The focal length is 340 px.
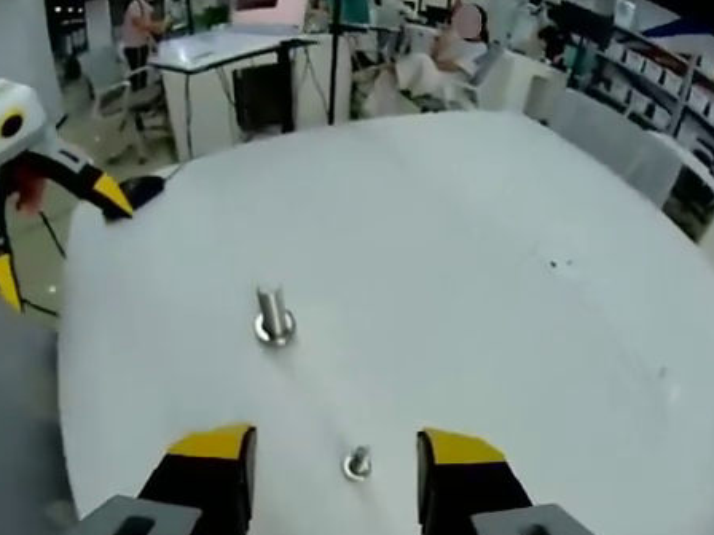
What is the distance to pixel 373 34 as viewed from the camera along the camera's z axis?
1.721 meters

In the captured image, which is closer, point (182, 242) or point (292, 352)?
point (292, 352)

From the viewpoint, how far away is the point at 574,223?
1.581 ft

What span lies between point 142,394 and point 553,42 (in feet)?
13.634

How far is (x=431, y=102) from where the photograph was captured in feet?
6.363

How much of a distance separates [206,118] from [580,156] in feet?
5.949

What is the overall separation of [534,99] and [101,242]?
3.596m

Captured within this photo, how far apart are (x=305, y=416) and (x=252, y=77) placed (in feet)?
6.317

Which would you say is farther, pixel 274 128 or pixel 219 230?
pixel 274 128

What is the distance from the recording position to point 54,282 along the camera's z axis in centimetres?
114.5

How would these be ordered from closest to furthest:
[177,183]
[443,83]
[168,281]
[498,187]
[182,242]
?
[168,281], [182,242], [177,183], [498,187], [443,83]

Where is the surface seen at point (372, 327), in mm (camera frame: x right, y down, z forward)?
(15, 56, 313)

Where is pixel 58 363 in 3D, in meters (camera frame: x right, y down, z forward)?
(-0.307, 0.097, 0.238)

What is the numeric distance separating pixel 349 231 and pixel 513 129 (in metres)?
0.647

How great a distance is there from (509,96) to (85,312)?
3406 millimetres

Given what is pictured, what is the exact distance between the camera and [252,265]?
14.09 inches

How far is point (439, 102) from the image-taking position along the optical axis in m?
1.933

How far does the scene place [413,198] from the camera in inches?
18.78

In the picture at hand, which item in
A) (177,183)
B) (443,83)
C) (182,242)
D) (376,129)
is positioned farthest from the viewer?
(443,83)

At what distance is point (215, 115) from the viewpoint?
167.9 cm

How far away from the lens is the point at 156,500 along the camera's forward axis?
0.058 metres

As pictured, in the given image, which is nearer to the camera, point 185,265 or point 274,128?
point 185,265

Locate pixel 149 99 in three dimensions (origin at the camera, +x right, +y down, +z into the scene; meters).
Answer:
(-1.454, -1.251, 1.888)
